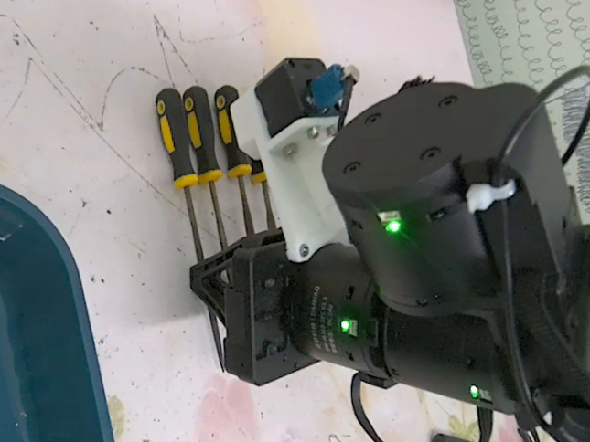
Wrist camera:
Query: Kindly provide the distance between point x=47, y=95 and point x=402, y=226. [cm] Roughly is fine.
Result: 24
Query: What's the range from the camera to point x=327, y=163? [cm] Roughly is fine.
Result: 23
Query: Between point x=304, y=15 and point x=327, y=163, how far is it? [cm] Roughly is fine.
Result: 37
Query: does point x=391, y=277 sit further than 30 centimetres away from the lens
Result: No
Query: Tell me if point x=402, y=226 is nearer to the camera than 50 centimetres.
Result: Yes
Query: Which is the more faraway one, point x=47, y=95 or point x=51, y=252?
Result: point x=47, y=95
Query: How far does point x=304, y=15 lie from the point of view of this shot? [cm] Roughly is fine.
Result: 57
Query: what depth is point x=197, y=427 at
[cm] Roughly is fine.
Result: 37
